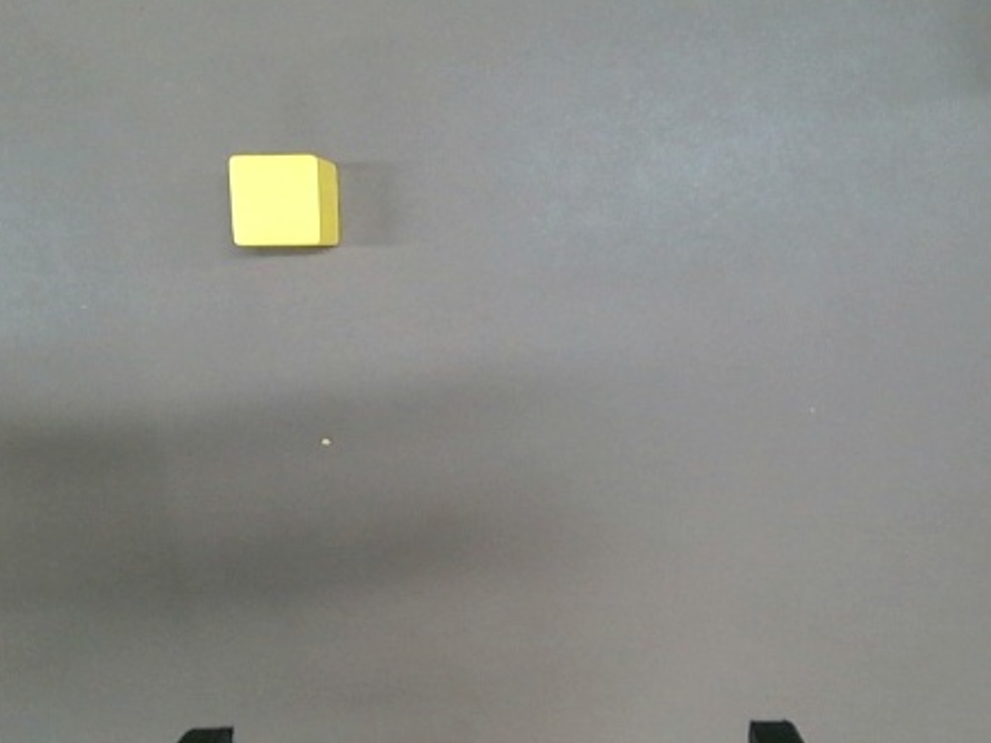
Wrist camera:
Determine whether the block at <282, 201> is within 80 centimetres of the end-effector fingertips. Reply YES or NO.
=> YES
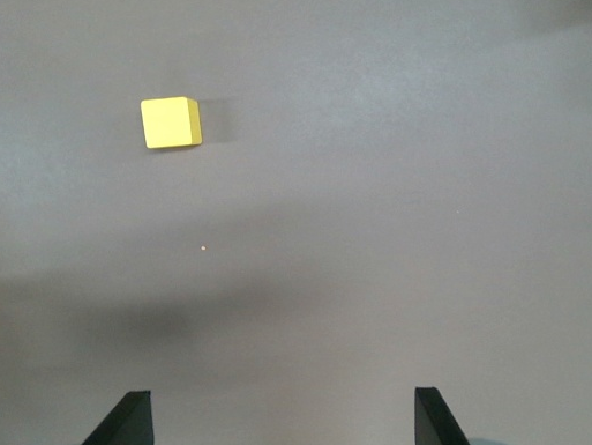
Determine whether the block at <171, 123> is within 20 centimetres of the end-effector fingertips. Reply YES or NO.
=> NO
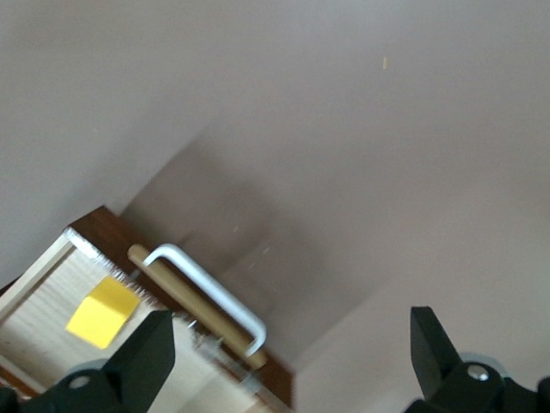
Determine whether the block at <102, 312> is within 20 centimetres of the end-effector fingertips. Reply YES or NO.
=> NO
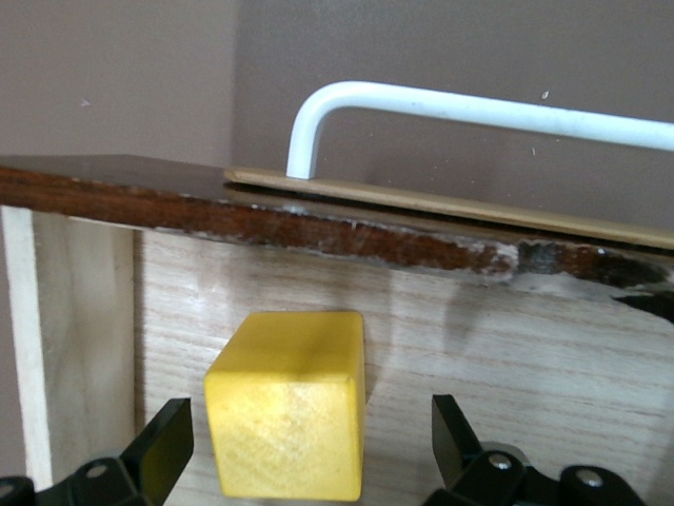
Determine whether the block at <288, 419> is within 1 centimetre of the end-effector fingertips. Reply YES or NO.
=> NO
